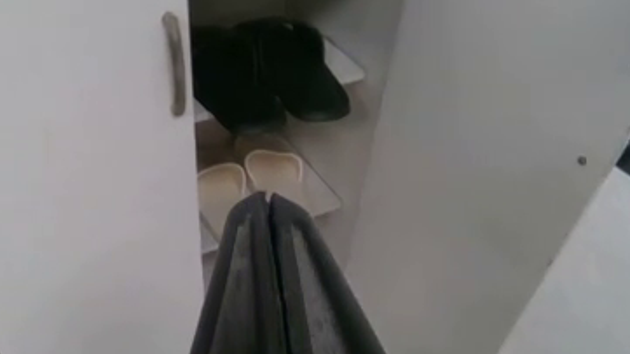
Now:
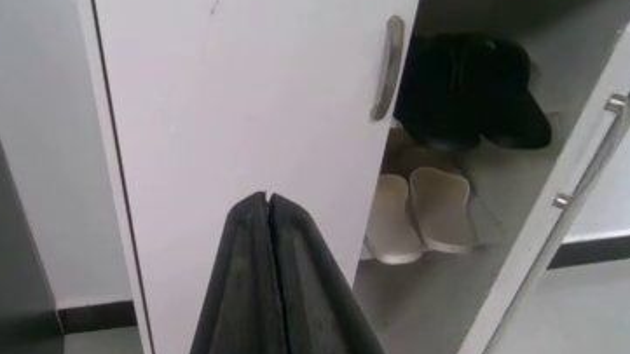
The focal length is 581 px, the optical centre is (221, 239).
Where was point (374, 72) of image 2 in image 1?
[163, 69]
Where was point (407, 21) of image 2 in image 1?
[181, 16]
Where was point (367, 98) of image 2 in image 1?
[164, 96]
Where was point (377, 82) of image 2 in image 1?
[169, 78]
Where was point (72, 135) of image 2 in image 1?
out of view
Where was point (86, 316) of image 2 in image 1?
out of view
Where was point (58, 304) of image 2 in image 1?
out of view
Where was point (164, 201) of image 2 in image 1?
out of view
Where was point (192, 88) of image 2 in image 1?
out of view
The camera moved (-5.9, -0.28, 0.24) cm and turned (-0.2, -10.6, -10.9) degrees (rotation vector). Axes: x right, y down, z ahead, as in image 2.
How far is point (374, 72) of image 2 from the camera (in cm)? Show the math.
In image 1: (163, 69)
Lens distortion: small
Without the rotation = (163, 69) rotated by (0.2, 10.6, 10.9) degrees = (304, 68)
Shift in x = 304 − 374 = -70 px
Pixels from centre = 304 − 221 = 83 px
Depth = (focal length × move right − pixels from centre × move ahead) / shift = (581 × (-5.9) − 83 × 0.24) / (-70) = (-3427.9 − 19.92) / (-70) = -3447.82 / (-70) = 49.3 cm
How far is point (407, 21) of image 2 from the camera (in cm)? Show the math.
In image 1: (181, 16)
Lens distortion: small
Without the rotation = (181, 16) rotated by (0.2, 10.6, 10.9) degrees = (332, 18)
Shift in x = 332 − 407 = -75 px
Pixels from centre = 332 − 221 = 111 px
Depth = (focal length × move right − pixels from centre × move ahead) / shift = (581 × (-5.9) − 111 × 0.24) / (-75) = (-3427.9 − 26.64) / (-75) = -3454.54 / (-75) = 46.1 cm
